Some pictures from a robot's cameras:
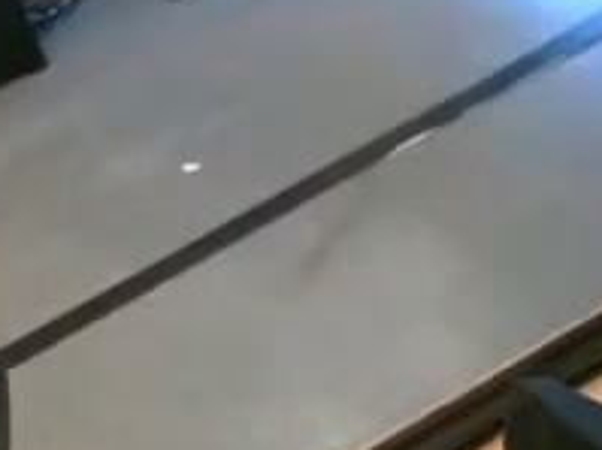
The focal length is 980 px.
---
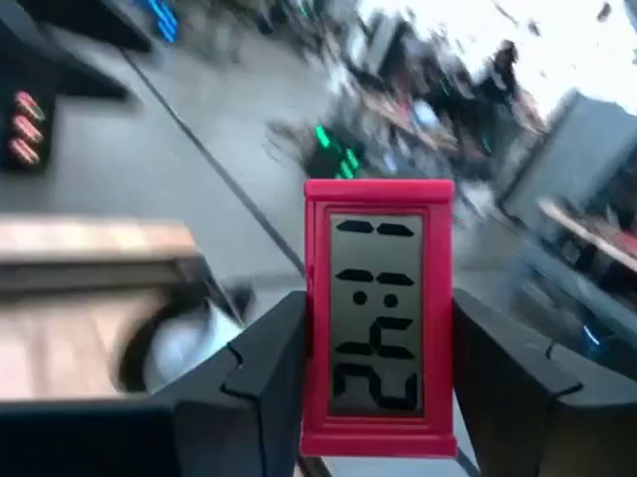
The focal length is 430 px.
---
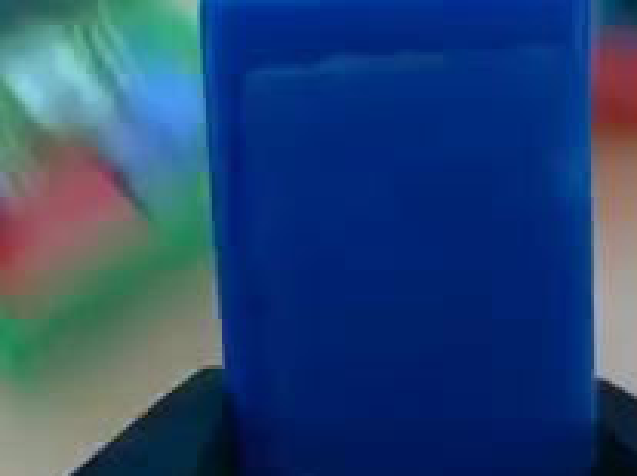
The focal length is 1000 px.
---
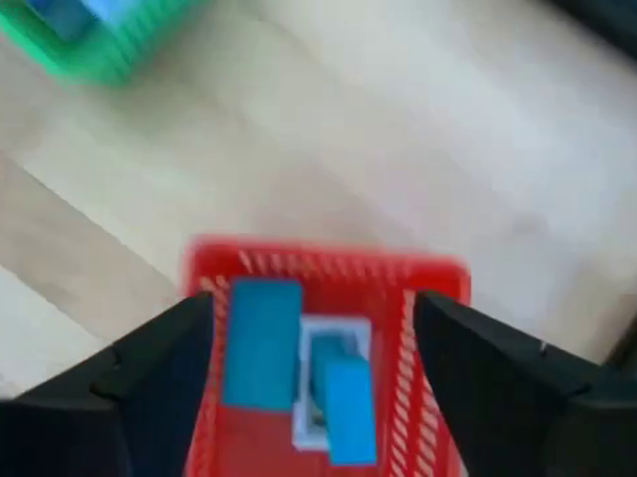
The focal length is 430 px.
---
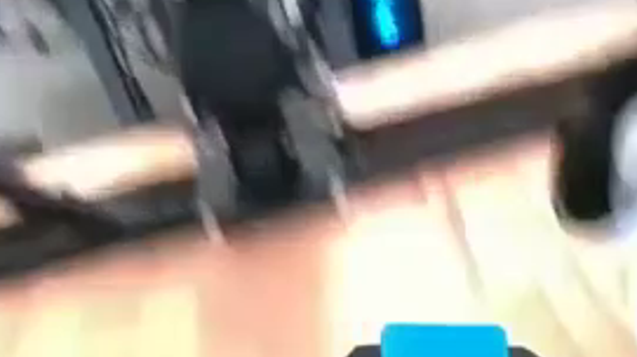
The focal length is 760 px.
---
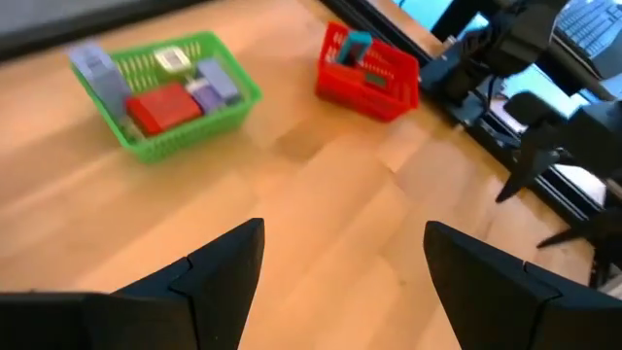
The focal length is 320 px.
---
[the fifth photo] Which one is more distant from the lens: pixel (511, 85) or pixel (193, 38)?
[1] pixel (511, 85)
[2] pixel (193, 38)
[1]
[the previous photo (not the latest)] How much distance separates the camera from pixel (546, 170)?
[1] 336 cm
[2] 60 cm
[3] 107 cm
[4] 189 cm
[2]
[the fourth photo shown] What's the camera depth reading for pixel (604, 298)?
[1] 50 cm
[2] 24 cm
[2]
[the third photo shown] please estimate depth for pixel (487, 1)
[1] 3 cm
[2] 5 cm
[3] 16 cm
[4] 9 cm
[4]
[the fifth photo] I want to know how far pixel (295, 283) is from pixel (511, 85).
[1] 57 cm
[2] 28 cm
[2]
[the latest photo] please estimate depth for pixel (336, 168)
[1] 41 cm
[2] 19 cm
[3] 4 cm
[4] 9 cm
[1]
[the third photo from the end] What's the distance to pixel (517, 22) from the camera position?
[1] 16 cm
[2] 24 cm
[2]
